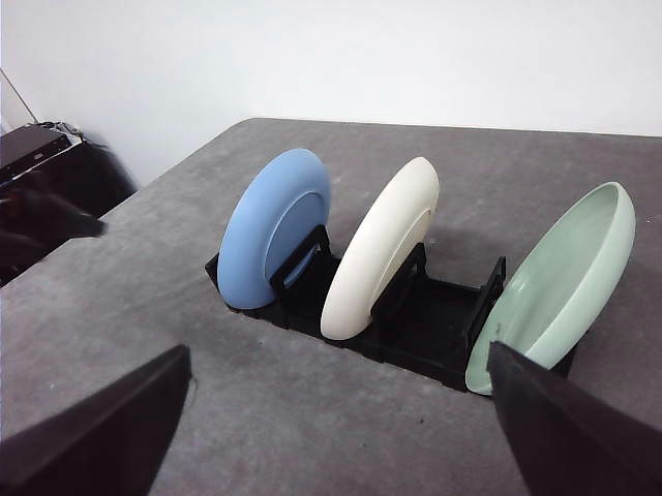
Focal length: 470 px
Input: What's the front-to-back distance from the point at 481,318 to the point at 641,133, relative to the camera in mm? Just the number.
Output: 223
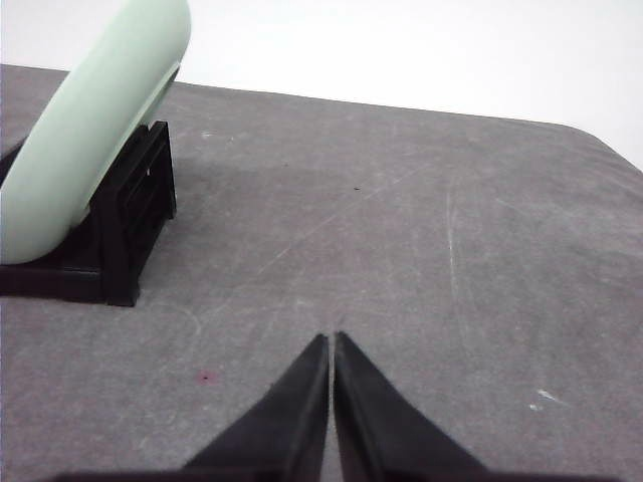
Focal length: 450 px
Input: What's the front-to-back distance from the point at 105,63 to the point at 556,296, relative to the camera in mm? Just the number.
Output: 140
